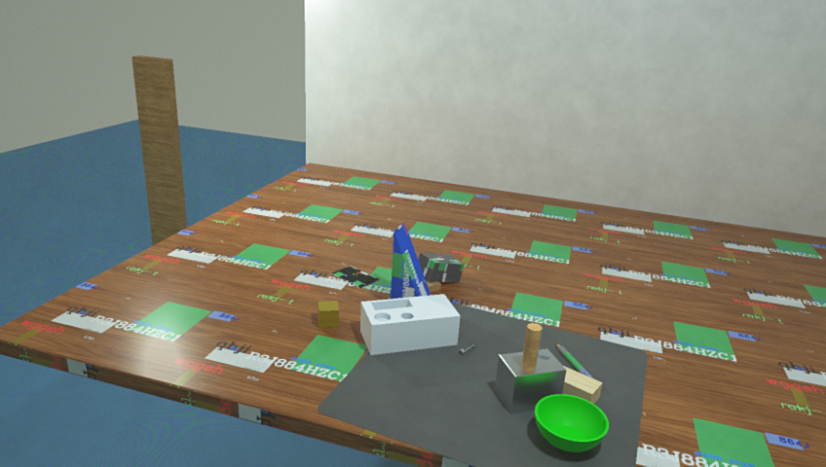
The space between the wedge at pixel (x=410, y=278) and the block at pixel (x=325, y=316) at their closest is 10 cm.
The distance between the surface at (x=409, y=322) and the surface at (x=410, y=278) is 12 cm.
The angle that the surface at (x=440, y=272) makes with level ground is 90 degrees.
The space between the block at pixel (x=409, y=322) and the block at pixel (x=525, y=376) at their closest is 13 cm.
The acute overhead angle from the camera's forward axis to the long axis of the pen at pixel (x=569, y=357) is 18 degrees.
